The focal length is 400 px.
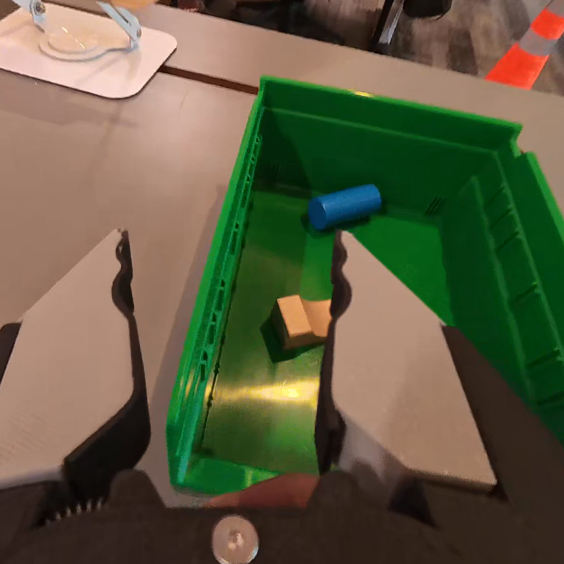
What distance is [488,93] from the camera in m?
0.569

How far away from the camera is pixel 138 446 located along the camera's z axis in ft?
0.246

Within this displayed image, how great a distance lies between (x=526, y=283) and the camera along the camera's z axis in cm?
28.5

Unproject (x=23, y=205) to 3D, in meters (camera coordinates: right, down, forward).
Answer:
(-0.229, -0.068, 0.321)

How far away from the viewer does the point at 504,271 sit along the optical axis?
0.308 meters

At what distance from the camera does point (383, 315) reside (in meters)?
0.097

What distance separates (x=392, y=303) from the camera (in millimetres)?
101

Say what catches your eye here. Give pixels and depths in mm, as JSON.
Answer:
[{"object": "blue cylinder", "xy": [346, 205], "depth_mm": 356}, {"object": "green bin", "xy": [389, 108], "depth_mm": 329}, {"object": "orange cone", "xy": [547, 21], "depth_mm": 1459}, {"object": "wooden block", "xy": [295, 323], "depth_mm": 275}]

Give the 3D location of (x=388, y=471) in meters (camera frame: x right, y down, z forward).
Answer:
(0.016, 0.030, 0.067)

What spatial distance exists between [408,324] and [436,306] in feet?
0.885

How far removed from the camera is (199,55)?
505mm

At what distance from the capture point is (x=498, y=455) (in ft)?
0.229

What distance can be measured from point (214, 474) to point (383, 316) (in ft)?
0.478
